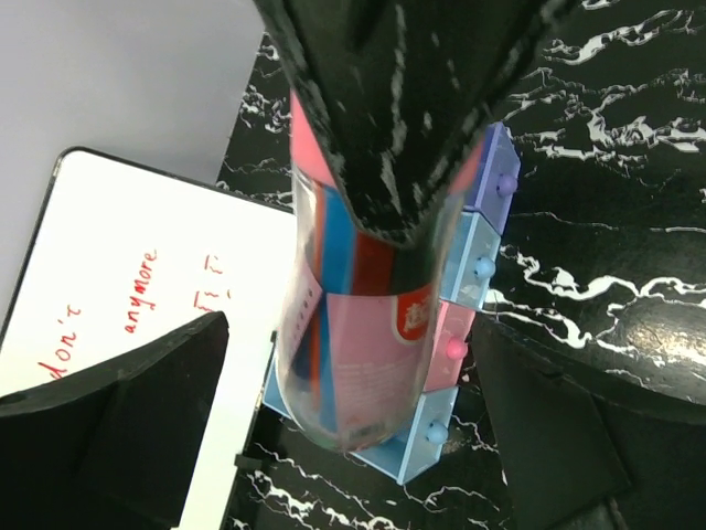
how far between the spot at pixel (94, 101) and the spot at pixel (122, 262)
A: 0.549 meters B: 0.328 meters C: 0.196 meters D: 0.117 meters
C
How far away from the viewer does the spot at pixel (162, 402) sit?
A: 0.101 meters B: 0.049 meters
A
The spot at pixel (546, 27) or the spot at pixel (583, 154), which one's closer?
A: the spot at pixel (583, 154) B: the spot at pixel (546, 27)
B
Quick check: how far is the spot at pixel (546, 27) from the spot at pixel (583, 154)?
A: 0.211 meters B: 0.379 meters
B
